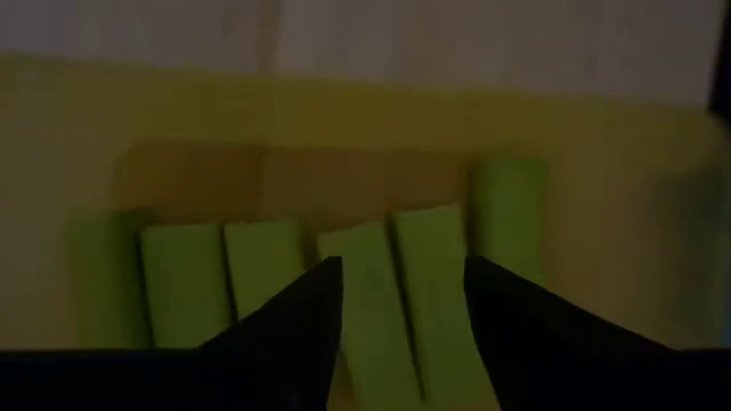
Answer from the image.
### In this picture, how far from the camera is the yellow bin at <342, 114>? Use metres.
It's roughly 0.141m from the lens.

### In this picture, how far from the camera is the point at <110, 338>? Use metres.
It's roughly 0.124m from the lens.

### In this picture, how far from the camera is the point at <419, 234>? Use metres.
It's roughly 0.126m from the lens.

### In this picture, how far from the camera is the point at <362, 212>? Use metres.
It's roughly 0.140m from the lens.

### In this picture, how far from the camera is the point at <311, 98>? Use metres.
It's roughly 0.138m from the lens.

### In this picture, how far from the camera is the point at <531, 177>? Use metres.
It's roughly 0.143m from the lens.

